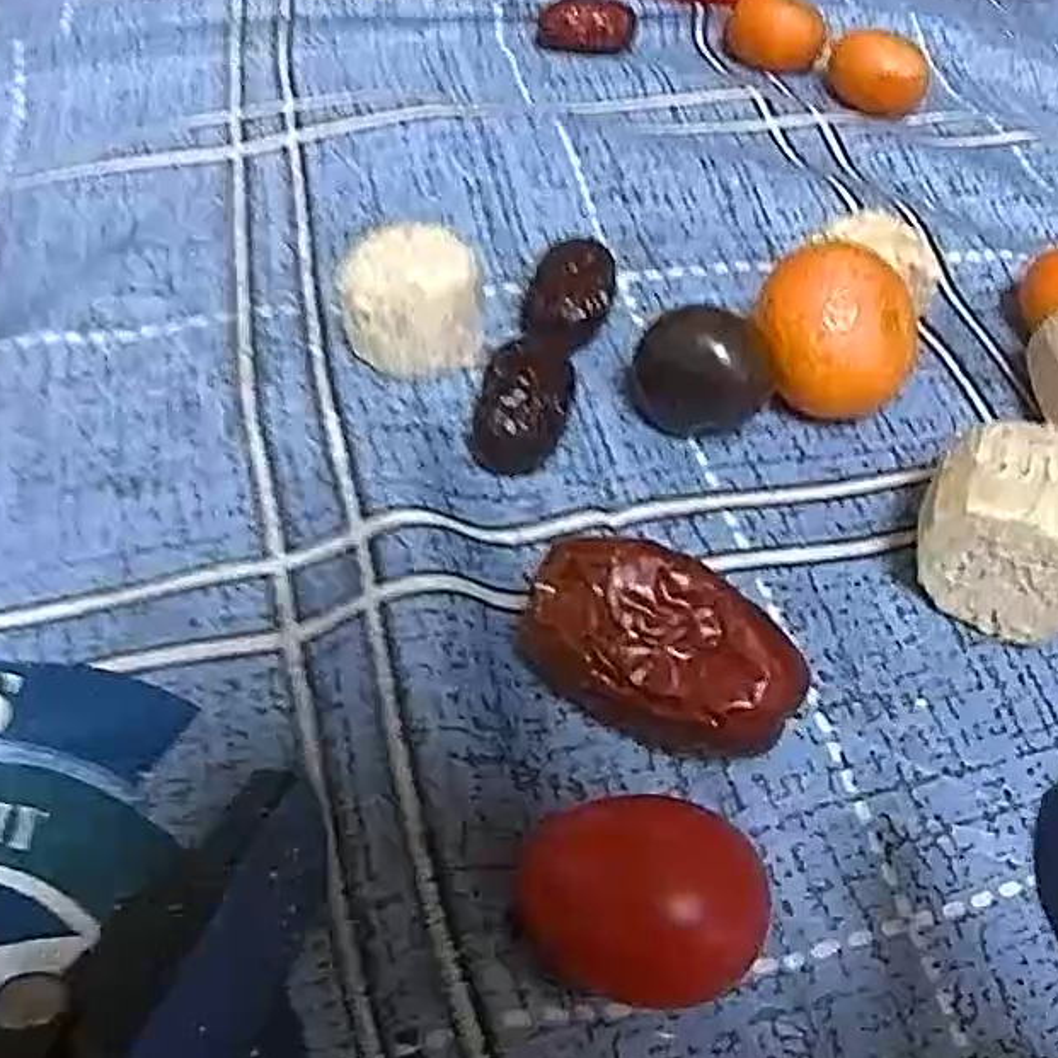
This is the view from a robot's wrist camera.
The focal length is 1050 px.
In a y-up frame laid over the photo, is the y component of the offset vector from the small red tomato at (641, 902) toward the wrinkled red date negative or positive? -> positive
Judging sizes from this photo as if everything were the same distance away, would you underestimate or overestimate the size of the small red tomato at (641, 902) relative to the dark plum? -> overestimate
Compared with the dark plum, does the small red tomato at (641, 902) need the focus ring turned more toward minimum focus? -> yes
